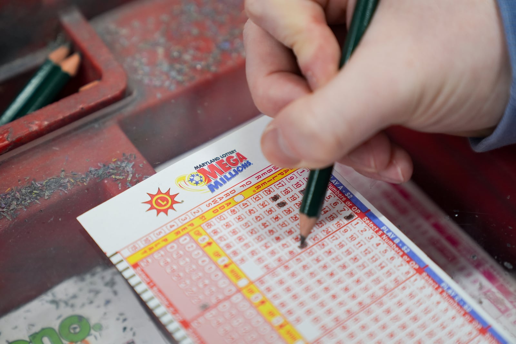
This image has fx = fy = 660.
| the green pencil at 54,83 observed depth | 10.7 inches. |
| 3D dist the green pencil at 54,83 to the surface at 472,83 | 6.5 inches. |
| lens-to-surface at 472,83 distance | 8.0 inches. |
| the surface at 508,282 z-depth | 9.1 inches. |
